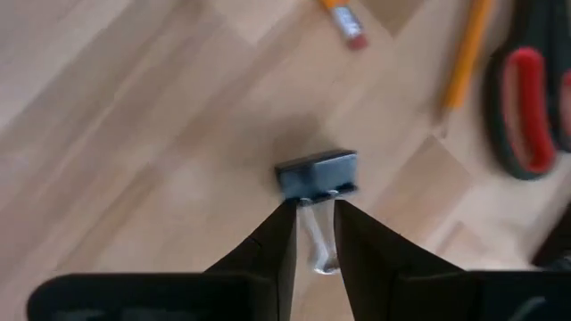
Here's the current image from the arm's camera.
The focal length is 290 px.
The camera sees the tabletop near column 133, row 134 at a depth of 11 cm.
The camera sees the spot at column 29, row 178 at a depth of 10 cm.
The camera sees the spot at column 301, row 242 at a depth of 13 cm.
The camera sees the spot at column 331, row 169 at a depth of 12 cm.
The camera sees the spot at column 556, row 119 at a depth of 15 cm.
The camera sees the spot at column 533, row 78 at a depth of 14 cm.
